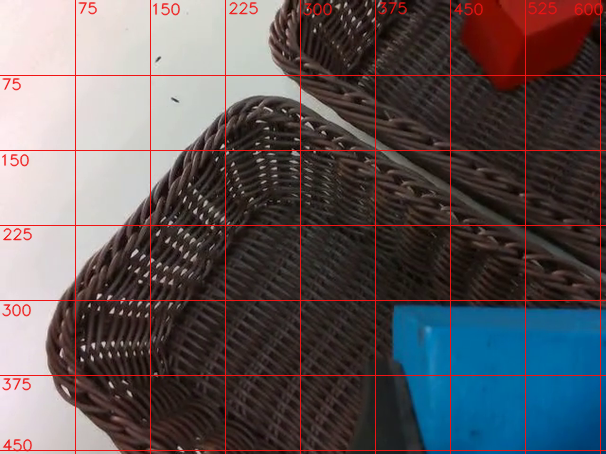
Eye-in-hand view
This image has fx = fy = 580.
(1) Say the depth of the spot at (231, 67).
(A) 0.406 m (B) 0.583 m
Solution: (A) 0.406 m
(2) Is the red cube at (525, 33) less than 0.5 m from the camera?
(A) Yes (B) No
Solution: (A) Yes
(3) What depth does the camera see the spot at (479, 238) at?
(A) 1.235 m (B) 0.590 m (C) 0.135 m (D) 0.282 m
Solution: (D) 0.282 m
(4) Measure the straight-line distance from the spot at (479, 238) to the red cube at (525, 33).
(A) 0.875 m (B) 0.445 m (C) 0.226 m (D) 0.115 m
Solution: (D) 0.115 m
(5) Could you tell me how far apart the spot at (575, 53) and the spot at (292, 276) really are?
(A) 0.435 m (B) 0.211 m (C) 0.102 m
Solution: (B) 0.211 m
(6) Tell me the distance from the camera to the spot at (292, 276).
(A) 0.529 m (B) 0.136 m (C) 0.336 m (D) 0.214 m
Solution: (C) 0.336 m
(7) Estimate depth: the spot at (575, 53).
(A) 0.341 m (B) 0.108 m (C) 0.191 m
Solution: (A) 0.341 m
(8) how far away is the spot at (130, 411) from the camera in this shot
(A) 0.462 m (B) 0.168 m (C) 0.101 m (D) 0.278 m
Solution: (D) 0.278 m
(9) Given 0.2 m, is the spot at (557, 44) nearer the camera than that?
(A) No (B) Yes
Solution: (A) No
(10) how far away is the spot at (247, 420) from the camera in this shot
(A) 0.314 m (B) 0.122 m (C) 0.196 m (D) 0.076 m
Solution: (A) 0.314 m
